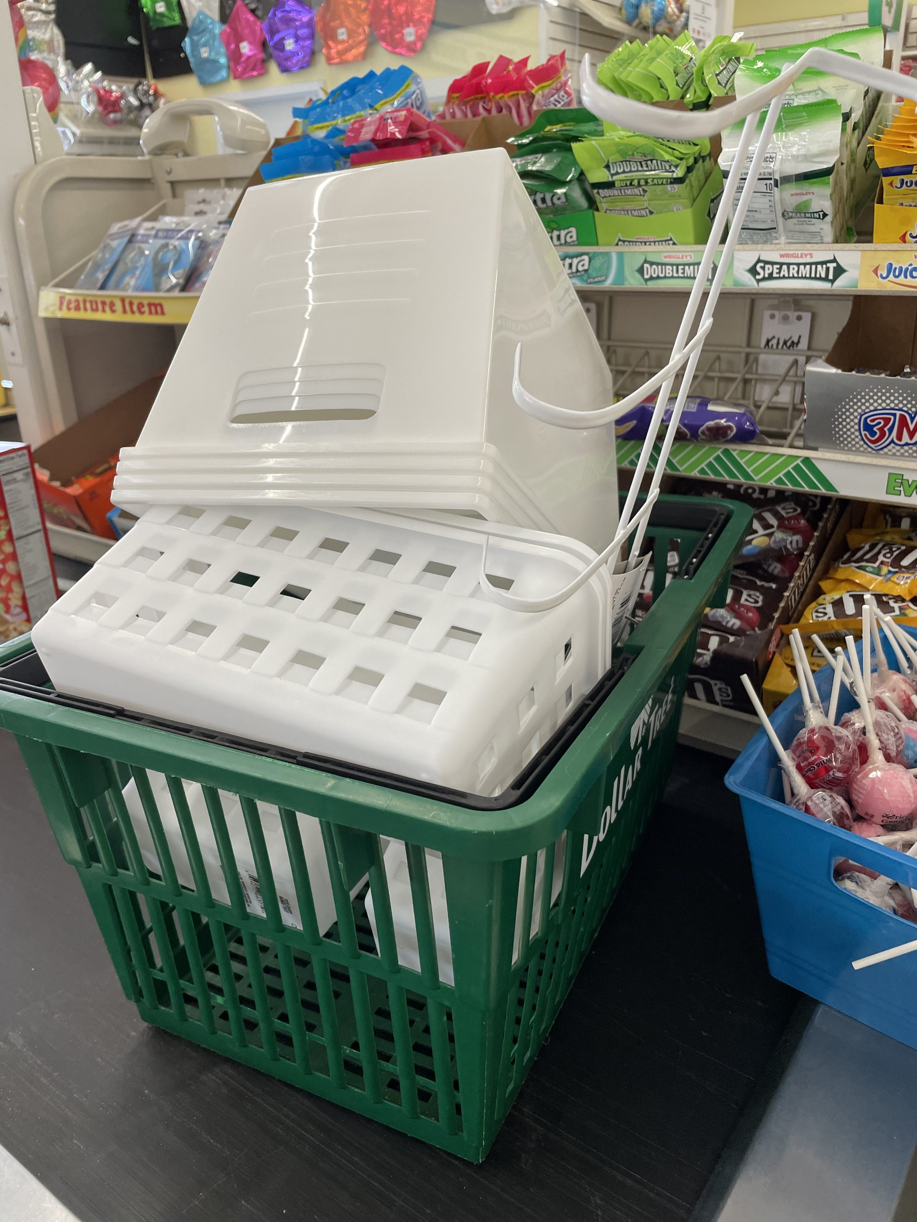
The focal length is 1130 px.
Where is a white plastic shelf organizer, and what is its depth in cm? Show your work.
Position in the image: (336, 638)
Opposite edges: (48, 614), (605, 662)
Span in pixels = sqrt((605 - 48)^2 + (662 - 614)^2) = 559 px
Actual span: about 24.7 cm
Depth = focal length * actual span / span in pixels = 1130 * 24.7 / 559 = 49.9 cm
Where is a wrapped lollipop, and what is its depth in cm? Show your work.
Position in the image: (798, 786)
Opposite edges: (742, 676), (848, 830)
Span in pixels = sqrt((848 - 742)^2 + (830 - 676)^2) = 187 px
Actual span: about 9.4 cm
Depth = focal length * actual span / span in pixels = 1130 * 9.4 / 187 = 56.8 cm
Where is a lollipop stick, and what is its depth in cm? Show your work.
Position in the image: (775, 740)
Opposite edges: (742, 676), (803, 796)
Span in pixels = sqrt((803 - 742)^2 + (796 - 676)^2) = 135 px
Actual span: about 6.9 cm
Depth = focal length * actual span / span in pixels = 1130 * 6.9 / 135 = 57.8 cm
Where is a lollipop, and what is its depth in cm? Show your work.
Position in the image: (819, 736)
Opposite edges: (793, 633), (835, 790)
Span in pixels = sqrt((835 - 793)^2 + (790 - 633)^2) = 163 px
Actual span: about 8.5 cm
Depth = focal length * actual span / span in pixels = 1130 * 8.5 / 163 = 58.9 cm
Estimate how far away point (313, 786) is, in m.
0.44
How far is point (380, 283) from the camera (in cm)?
53.8
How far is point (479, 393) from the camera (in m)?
0.51
